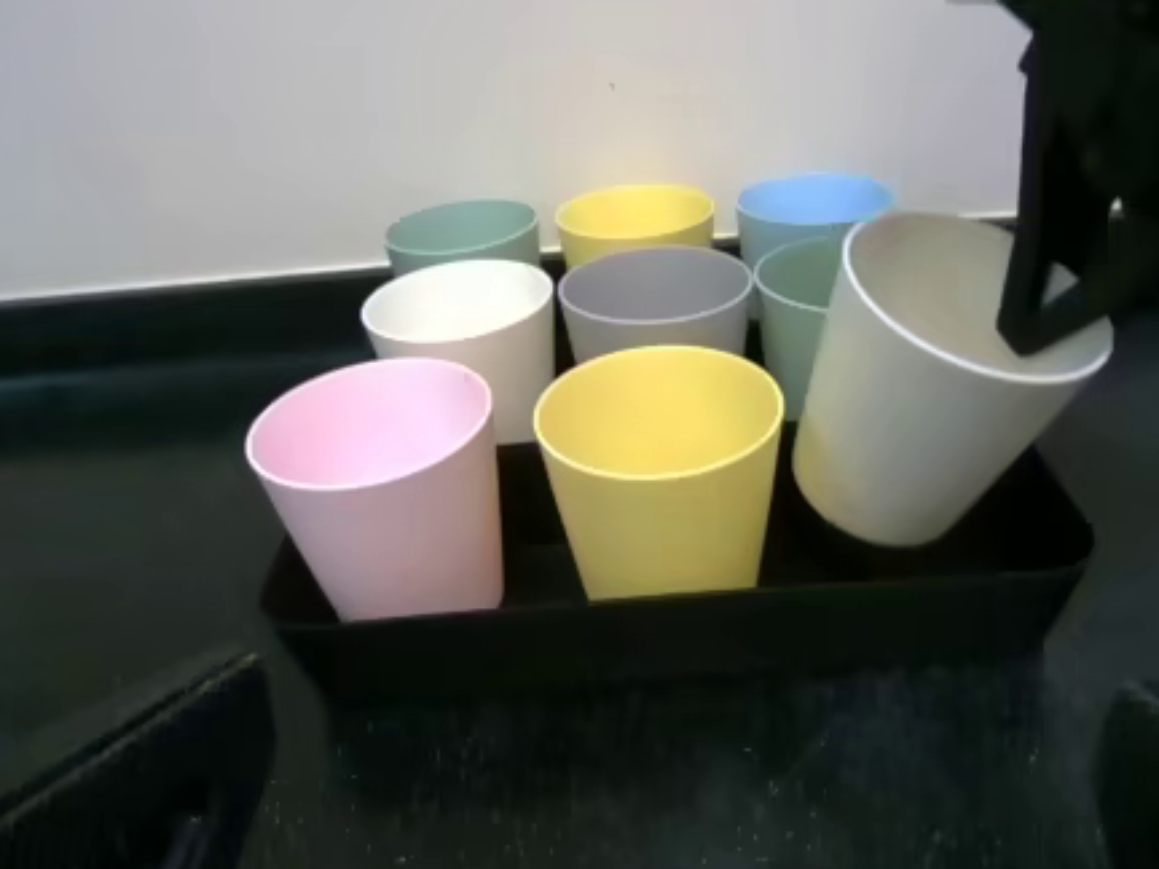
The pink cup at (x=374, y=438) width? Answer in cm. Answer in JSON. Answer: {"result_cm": 6.3}
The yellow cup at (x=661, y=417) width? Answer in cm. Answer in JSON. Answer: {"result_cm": 6.3}
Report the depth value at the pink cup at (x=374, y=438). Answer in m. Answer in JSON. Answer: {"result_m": 0.280}
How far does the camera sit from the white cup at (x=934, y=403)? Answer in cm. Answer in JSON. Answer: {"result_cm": 22.2}
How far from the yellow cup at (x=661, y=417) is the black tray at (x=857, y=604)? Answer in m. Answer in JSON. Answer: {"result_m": 0.085}
